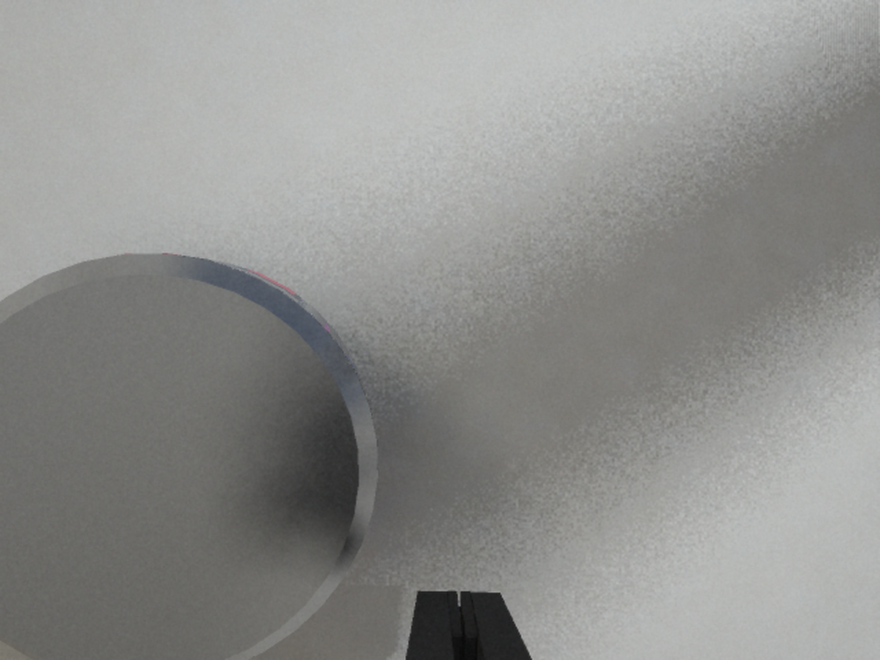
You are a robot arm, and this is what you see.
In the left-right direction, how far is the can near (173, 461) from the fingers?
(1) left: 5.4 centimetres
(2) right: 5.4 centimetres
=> (1) left: 5.4 centimetres
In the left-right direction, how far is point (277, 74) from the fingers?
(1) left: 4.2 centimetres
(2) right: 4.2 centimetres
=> (1) left: 4.2 centimetres
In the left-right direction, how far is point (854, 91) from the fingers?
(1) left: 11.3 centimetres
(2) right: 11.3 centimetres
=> (2) right: 11.3 centimetres
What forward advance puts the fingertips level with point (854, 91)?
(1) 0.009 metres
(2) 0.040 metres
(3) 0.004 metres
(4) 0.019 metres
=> (2) 0.040 metres
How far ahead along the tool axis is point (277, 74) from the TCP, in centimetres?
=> 1.8 centimetres
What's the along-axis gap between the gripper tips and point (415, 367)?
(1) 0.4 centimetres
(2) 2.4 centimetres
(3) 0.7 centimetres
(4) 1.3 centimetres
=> (2) 2.4 centimetres
